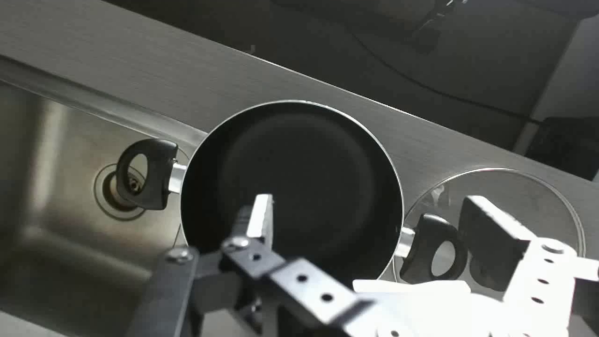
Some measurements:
Q1. What's the grasp width for the pot handle at [159, 149], in millimetres? Digits only.
A1. 62

Q2. Depth estimate for the pot handle at [159, 149], please. Give it in millimetres. Digits only.
A2. 379

